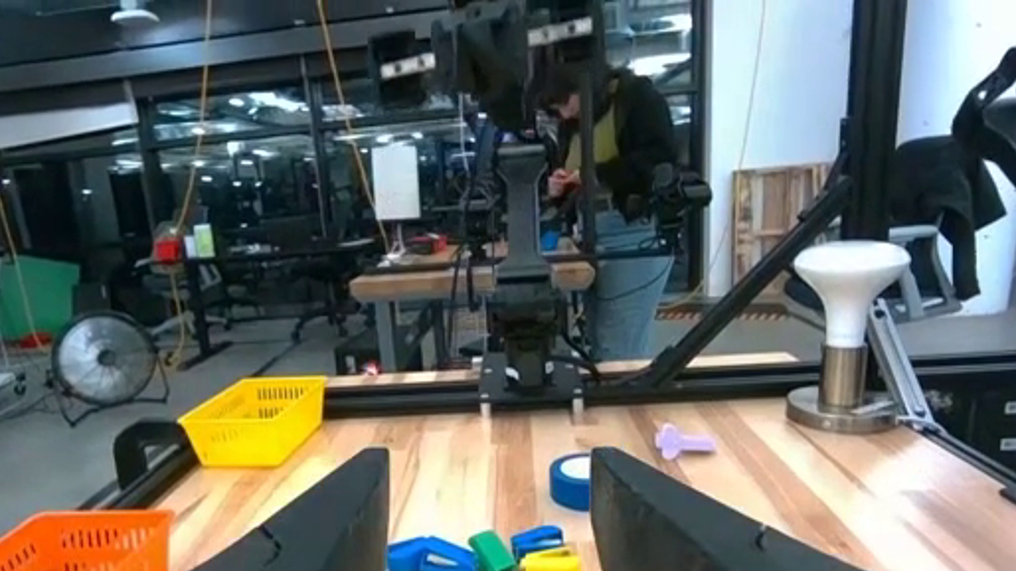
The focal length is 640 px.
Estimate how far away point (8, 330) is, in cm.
481.8
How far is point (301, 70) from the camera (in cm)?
461.0
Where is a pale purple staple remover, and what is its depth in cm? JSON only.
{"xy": [675, 443], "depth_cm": 61.8}
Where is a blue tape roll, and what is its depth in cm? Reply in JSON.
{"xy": [570, 471], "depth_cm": 55.7}
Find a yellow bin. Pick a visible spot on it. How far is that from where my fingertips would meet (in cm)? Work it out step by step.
Where the fingertips would meet: pixel (494, 473), depth ≈ 11.0 cm
Yellow bin: pixel (248, 427), depth ≈ 65.7 cm
Ahead = object depth - fingertip depth = 65.7 - 11.0 = 54.7 cm
Right of the fingertips ≈ -20.2 cm
Down from the fingertips ≈ 4.9 cm
Distance = sqrt(ahead^2 + right^2 + down^2) = sqrt(54.7^2 + (-20.2)^2 + 4.9^2) = 58.5 cm
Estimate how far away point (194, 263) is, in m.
4.125
